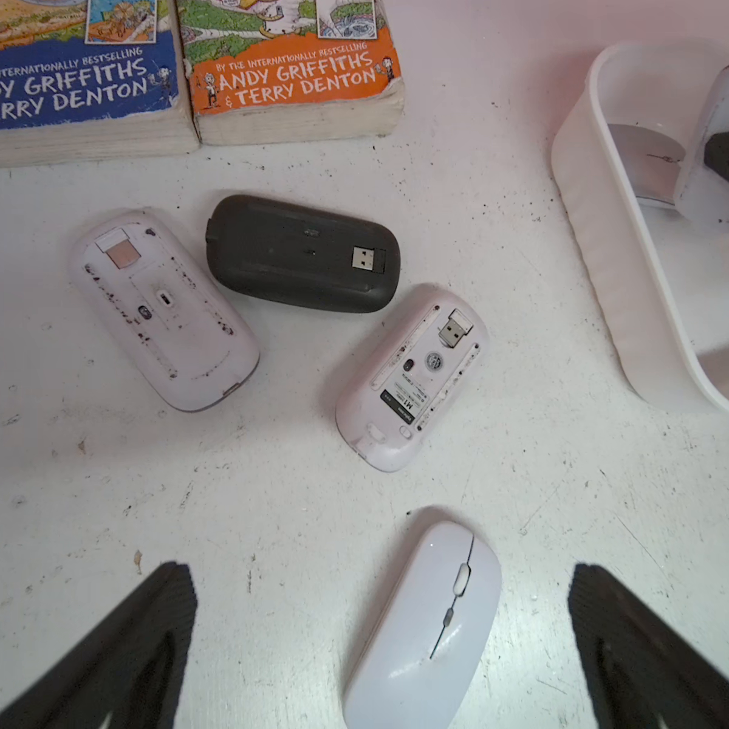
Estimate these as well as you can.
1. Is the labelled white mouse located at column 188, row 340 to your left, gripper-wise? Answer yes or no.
yes
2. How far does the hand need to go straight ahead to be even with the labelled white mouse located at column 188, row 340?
0.130 metres
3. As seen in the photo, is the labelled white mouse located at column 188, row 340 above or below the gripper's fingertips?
above
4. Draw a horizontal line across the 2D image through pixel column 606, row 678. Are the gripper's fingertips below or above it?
above
